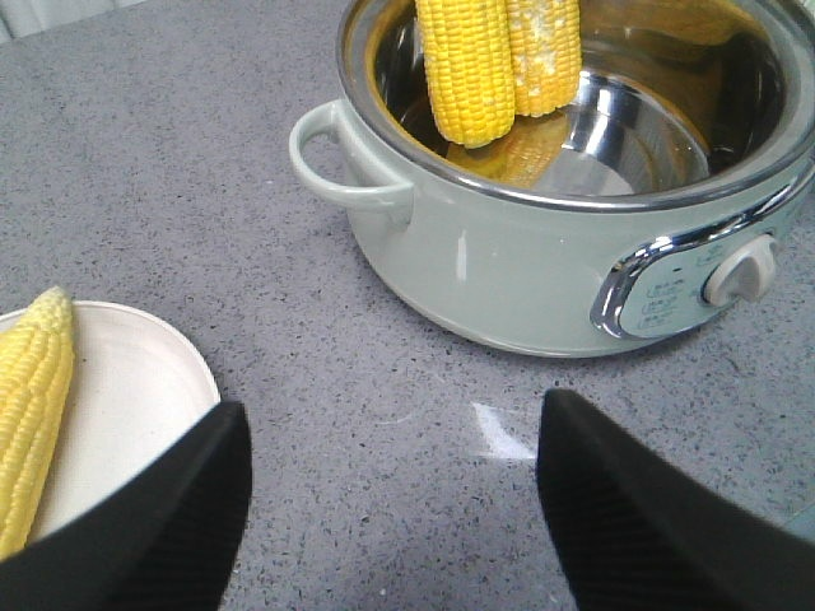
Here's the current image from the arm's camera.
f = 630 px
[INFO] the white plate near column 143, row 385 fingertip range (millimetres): 266
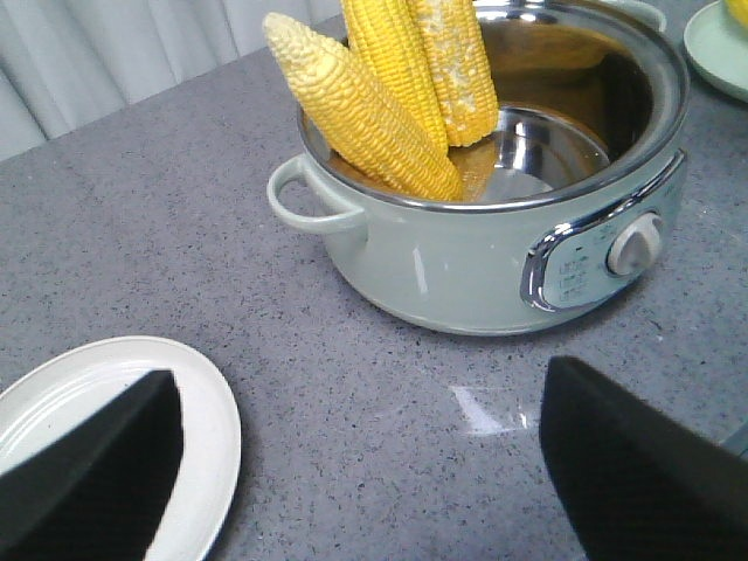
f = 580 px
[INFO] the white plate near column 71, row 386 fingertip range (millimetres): 355
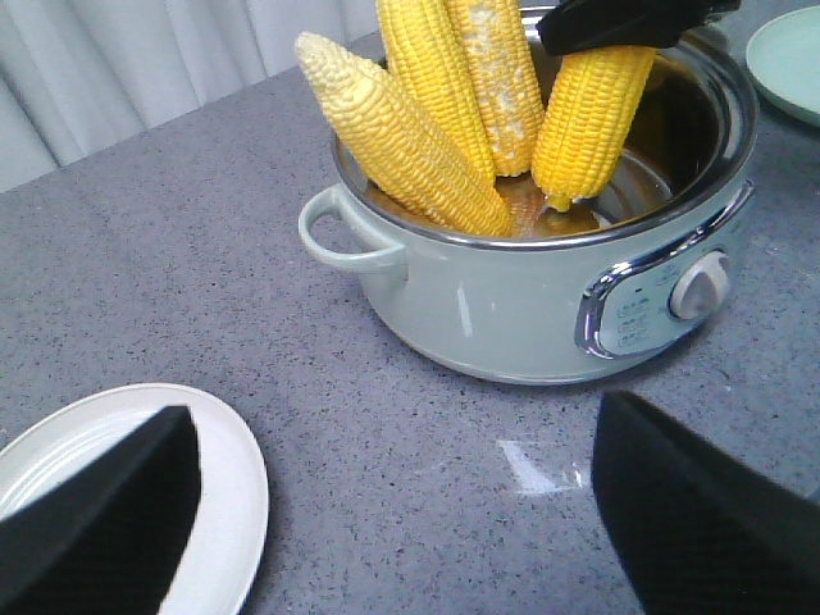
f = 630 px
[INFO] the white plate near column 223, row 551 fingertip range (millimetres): 274
